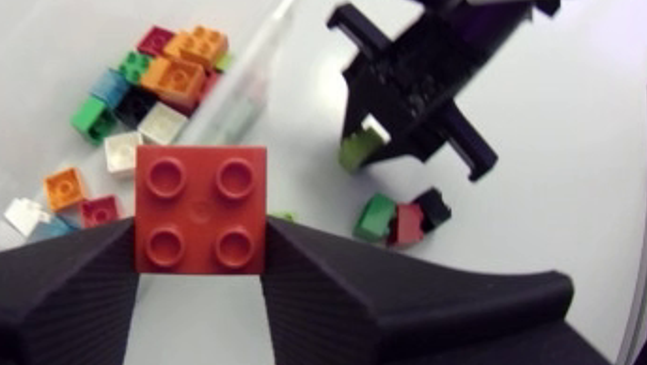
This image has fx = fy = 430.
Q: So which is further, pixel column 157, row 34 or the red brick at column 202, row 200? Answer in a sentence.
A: My answer is pixel column 157, row 34.
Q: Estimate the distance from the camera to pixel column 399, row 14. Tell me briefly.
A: Maybe 442 mm.
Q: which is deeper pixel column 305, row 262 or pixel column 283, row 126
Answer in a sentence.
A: Pixel column 283, row 126 is farther.
